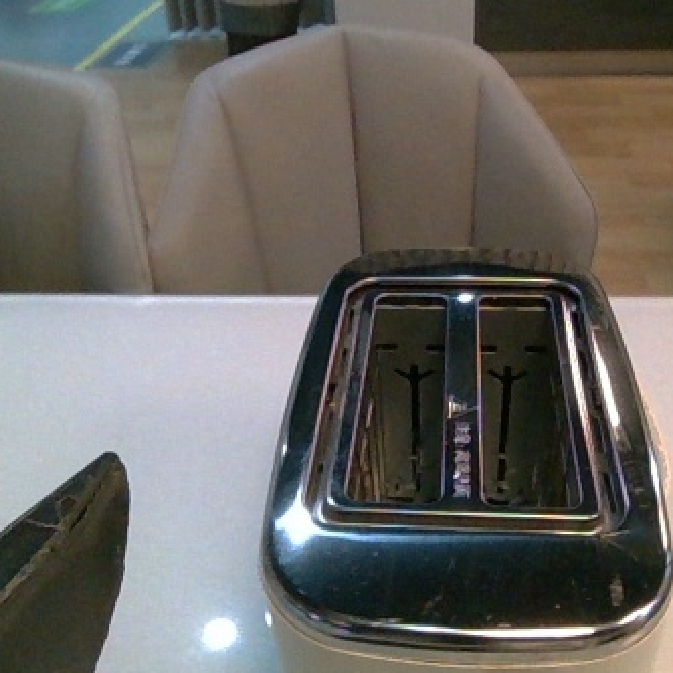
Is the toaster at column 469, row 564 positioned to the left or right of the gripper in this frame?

right

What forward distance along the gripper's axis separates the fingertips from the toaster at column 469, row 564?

12.0 cm

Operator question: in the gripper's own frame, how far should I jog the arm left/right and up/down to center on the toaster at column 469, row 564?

right 1.9 cm, then down 14.7 cm

